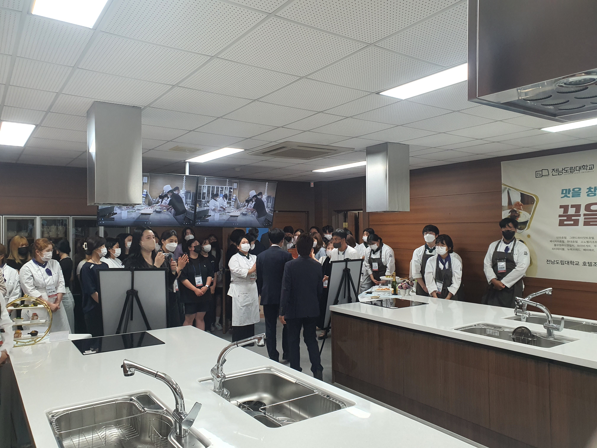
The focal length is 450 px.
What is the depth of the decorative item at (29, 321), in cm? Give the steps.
Opposite edges: (29, 296), (29, 345)
True size ≈ 38.1 cm
Apparent size = 345 − 296 = 49 px
Distance = focal length × true size ÷ apparent size = 450 × 38.1 ÷ 49 = 349.9 cm
